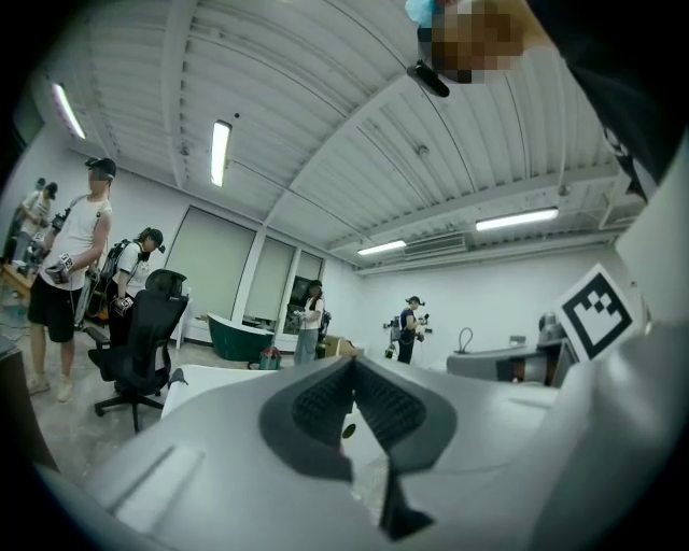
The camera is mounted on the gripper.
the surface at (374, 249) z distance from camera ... 3.24 m
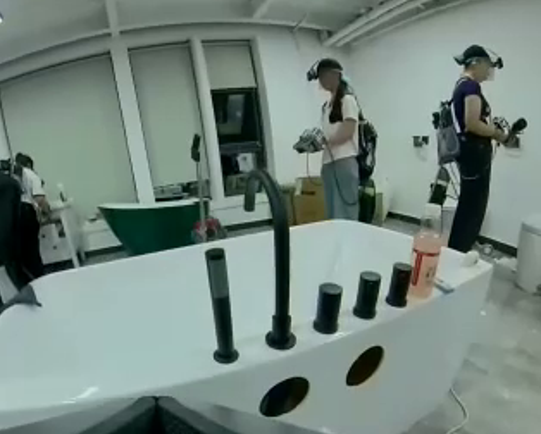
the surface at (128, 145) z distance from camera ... 2.74 m
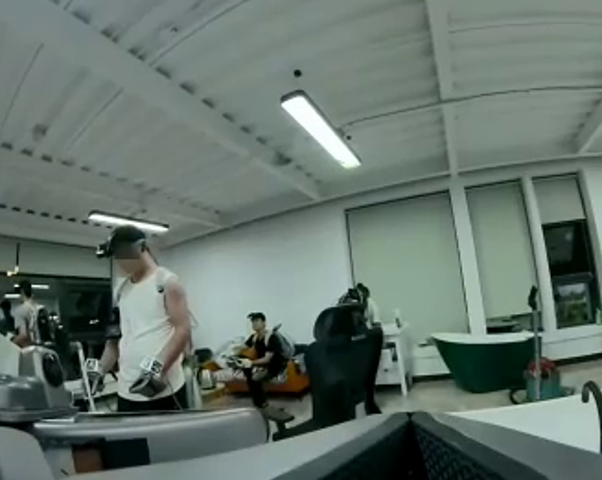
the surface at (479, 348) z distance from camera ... 2.12 m
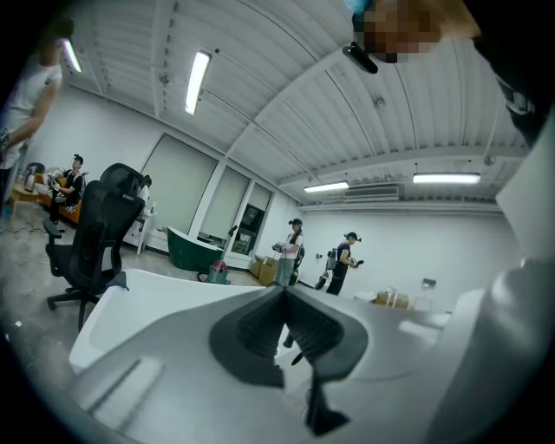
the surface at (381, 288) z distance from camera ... 2.31 m
